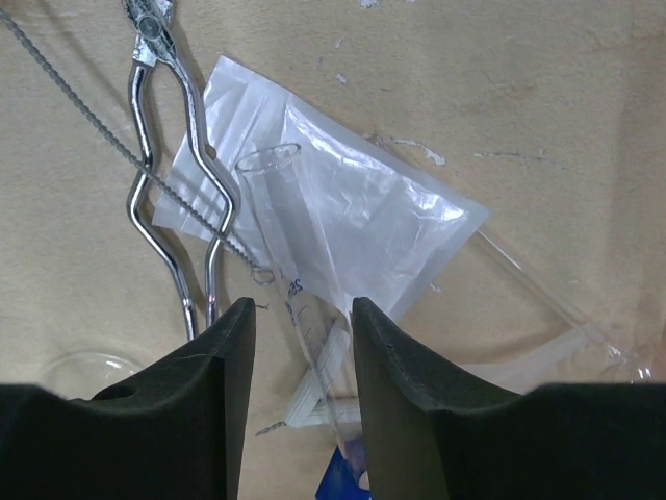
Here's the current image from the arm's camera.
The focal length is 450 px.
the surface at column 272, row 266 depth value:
164 millimeters
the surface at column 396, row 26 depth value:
131 millimeters
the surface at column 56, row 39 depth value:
121 millimeters
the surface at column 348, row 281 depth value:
166 millimeters
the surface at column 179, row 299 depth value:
172 millimeters
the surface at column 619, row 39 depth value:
141 millimeters
